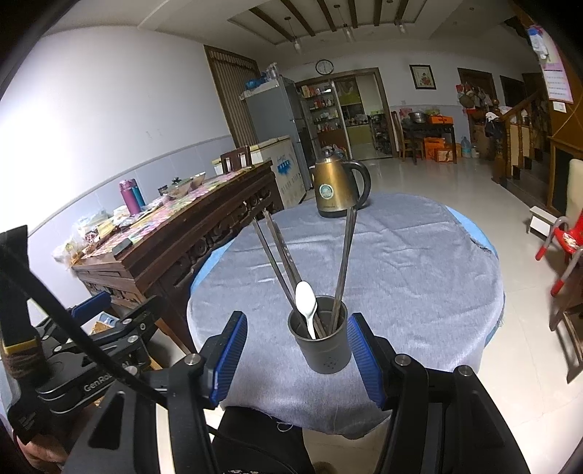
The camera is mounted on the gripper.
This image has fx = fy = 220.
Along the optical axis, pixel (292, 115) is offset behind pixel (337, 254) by 2064 millimeters.
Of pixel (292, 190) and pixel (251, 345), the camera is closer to pixel (251, 345).
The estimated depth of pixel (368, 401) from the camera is 252 millimeters.
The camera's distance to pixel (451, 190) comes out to 2114 millimeters.
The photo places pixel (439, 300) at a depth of 352 millimeters.
